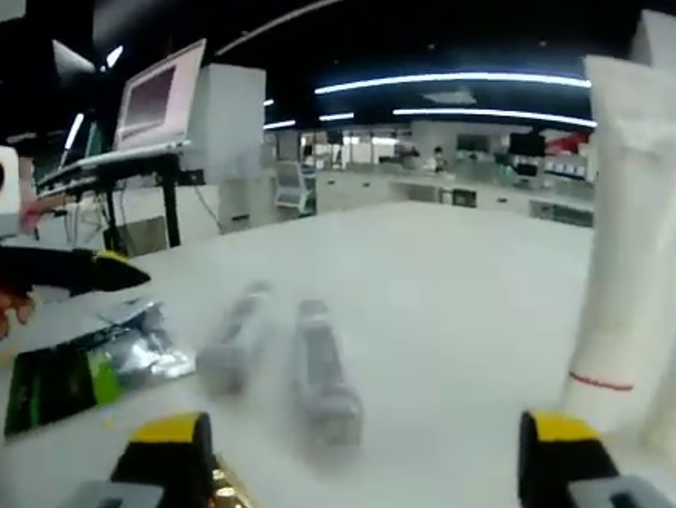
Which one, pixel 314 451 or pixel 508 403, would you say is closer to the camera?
pixel 314 451

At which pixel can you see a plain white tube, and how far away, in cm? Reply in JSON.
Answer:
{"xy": [624, 281], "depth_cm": 9.9}

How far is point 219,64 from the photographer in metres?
3.97

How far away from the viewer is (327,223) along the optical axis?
2.228 ft

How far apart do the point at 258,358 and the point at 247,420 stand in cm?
5.9

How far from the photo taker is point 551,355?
0.19 metres

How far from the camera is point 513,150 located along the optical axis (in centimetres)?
429.9

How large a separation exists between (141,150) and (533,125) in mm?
5373

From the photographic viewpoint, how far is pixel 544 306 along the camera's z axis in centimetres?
27.0

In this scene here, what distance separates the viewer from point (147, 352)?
0.644 ft

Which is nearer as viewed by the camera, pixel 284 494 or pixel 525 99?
pixel 284 494

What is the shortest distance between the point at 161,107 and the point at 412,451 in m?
0.78

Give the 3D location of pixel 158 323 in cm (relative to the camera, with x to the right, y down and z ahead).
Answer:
(-15.6, 5.7, 24.4)

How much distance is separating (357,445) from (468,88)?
17.532 ft

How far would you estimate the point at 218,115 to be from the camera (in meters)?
4.13

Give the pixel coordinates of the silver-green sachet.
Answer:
[88,375]

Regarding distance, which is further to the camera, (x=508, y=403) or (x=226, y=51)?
(x=226, y=51)

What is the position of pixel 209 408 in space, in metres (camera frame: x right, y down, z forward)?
(-0.073, 0.083, 0.155)

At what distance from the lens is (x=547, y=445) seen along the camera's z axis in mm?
63
